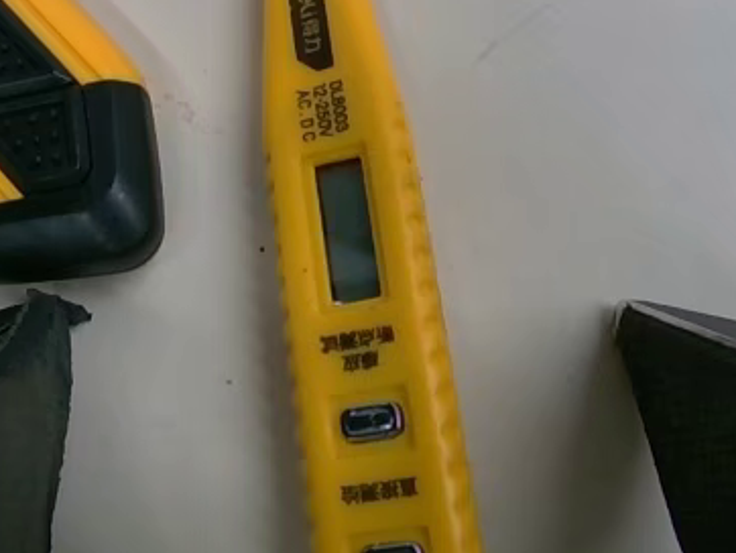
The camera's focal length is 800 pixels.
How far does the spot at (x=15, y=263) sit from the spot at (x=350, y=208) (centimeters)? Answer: 4.2 cm.
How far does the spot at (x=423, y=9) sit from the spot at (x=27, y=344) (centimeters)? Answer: 7.3 cm.
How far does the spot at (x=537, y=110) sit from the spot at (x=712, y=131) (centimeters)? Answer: 2.5 cm.
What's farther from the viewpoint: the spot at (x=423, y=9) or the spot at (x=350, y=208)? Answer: The spot at (x=423, y=9).
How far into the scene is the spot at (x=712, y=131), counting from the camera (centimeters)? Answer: 11.5 cm.
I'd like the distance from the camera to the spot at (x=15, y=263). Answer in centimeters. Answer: 9.6 cm.
